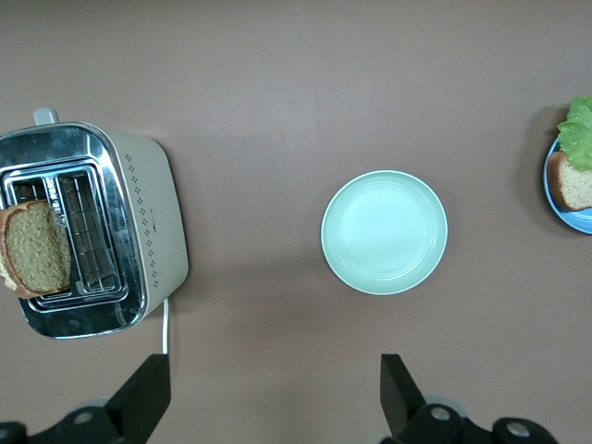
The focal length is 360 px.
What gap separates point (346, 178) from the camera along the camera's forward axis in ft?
1.89

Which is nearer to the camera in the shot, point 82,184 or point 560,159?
point 82,184

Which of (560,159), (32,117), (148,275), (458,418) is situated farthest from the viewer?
(32,117)

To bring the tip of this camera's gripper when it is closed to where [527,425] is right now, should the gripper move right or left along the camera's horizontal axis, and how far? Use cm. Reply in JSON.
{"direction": "right", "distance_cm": 7.1}

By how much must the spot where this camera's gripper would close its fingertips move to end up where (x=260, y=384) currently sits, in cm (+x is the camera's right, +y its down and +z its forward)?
(-5.7, 21.5, 46.1)

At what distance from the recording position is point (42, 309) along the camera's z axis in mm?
416

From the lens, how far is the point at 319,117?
1.845ft

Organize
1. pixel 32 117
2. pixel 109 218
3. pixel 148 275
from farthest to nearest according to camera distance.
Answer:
pixel 32 117, pixel 148 275, pixel 109 218

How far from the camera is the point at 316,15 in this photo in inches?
21.32

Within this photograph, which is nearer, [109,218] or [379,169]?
[109,218]

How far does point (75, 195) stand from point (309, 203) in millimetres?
324

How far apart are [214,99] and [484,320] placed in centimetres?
57.6

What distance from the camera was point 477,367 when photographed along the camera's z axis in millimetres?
616

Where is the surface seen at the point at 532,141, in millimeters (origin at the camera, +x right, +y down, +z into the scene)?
(370, -135, 564)

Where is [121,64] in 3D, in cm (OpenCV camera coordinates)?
(-27.7, -25.2, 55.4)

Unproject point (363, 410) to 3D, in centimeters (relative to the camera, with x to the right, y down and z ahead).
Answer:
(11.5, 32.6, 63.0)

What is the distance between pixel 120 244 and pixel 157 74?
0.30 meters

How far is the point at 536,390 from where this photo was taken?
62.1 centimetres

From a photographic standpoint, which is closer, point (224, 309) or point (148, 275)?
point (148, 275)

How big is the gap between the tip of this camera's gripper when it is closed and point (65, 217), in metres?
0.36

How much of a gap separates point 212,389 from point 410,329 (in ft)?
1.18

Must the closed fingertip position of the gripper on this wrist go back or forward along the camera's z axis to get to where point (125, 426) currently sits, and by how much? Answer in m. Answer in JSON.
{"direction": "back", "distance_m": 0.051}

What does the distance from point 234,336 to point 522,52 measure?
25.46 inches

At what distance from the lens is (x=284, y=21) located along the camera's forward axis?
543mm

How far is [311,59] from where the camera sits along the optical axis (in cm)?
55.1

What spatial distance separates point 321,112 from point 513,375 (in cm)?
55.6

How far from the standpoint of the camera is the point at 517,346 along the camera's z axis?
0.61 m
